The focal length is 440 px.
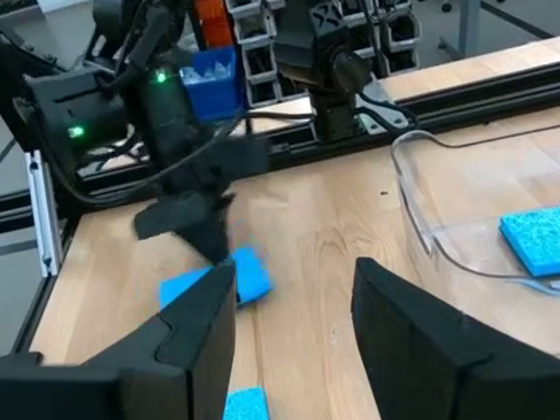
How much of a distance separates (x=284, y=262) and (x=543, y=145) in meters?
0.322

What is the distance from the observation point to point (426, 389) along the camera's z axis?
0.071 m

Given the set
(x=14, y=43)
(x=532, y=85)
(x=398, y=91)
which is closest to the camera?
(x=14, y=43)

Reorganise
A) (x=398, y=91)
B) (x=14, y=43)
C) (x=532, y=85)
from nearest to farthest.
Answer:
(x=14, y=43)
(x=532, y=85)
(x=398, y=91)

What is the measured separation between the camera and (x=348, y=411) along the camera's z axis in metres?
0.313

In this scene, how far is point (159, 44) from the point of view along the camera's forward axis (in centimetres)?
34.2

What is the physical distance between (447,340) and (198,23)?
2663mm

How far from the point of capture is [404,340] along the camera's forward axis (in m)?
0.077

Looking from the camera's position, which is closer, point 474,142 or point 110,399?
point 110,399

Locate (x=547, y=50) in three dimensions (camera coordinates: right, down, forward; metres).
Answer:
(0.389, -0.234, 0.657)

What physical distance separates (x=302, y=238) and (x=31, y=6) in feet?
20.779

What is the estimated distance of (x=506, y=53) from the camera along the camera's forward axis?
67.6cm

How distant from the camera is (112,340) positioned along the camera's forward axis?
399 millimetres

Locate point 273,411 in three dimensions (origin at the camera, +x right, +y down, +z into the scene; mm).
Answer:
(-6, 149, 322)

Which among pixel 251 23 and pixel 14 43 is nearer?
pixel 14 43

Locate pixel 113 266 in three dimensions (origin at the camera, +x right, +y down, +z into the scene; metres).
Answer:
(-0.189, 0.064, 0.478)

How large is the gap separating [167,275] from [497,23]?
307.2 cm

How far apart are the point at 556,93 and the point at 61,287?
0.629 m

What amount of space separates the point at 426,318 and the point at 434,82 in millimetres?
642

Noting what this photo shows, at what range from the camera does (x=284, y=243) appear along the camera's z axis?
45.6cm

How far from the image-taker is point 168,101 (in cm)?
36.2

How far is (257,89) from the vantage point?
2.264 m
